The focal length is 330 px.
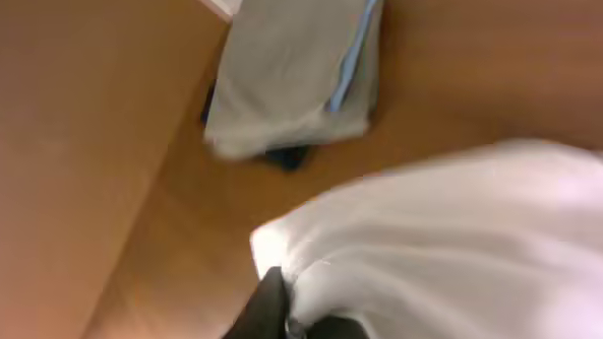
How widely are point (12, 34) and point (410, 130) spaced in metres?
0.640

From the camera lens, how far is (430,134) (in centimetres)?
34.8

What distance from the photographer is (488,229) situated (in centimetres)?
25.7

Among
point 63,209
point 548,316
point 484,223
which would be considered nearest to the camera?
point 548,316

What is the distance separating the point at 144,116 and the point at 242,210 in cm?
35.8

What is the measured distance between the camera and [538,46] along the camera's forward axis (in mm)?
309

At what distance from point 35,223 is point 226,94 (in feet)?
1.488

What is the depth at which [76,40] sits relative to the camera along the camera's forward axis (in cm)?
58.1

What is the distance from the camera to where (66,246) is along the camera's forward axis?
2.132 feet

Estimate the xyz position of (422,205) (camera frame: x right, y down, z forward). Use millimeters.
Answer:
(105, 31, 289)

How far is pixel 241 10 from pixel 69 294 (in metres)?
0.662

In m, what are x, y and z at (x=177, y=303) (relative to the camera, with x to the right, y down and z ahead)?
(-0.196, 0.213, 0.519)

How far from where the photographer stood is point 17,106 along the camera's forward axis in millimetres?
551

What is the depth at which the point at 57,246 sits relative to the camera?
2.099ft

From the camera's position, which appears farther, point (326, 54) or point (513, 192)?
point (326, 54)

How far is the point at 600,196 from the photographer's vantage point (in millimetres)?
235

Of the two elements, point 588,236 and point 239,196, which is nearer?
point 588,236

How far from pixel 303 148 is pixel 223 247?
7.58 inches

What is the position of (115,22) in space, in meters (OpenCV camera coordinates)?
(-0.356, -0.281, 0.613)

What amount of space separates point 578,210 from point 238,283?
37.4 cm

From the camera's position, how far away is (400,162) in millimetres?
359

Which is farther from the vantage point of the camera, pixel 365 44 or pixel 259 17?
pixel 259 17

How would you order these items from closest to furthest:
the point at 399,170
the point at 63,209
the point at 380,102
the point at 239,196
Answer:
the point at 399,170
the point at 380,102
the point at 239,196
the point at 63,209
